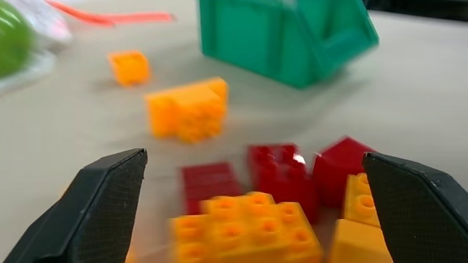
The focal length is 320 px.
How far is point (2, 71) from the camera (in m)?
0.288
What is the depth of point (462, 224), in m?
0.061
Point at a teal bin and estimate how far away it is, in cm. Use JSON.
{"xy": [288, 30], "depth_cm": 28.4}
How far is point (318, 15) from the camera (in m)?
0.324
